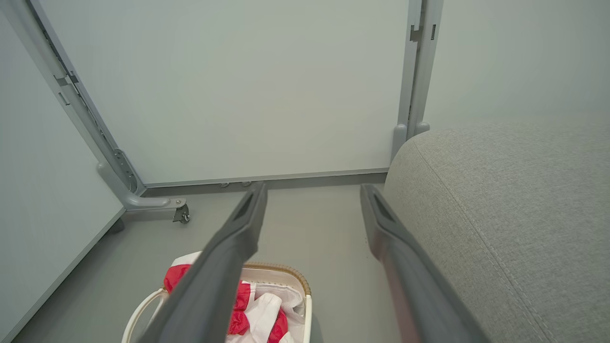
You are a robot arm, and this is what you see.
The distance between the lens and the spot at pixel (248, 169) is 33.1 inches.
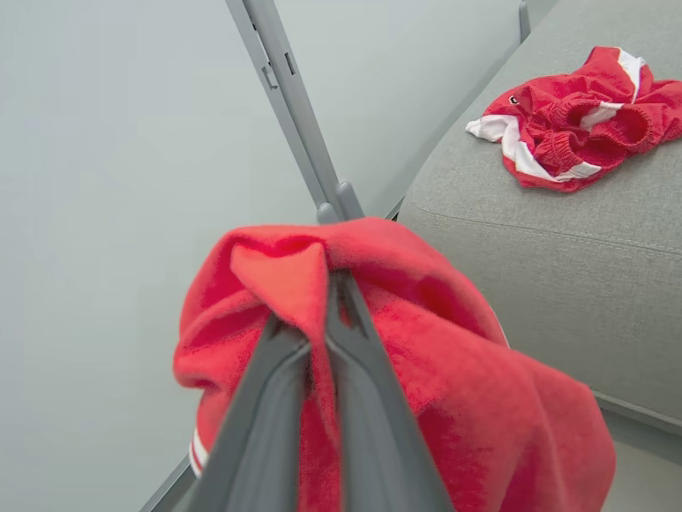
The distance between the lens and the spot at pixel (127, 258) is 21.3 inches.
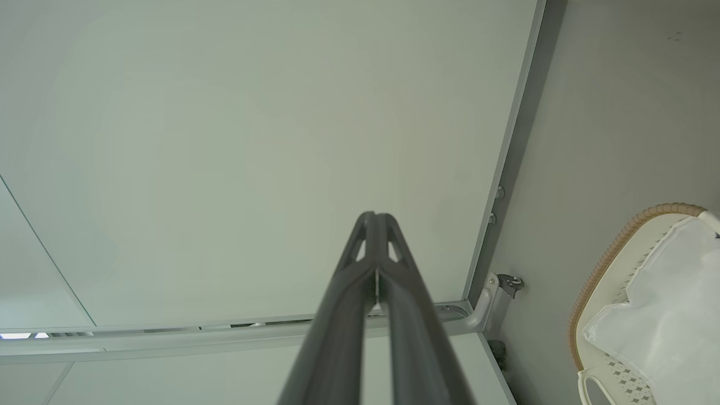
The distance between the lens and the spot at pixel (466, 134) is 28.3 inches.
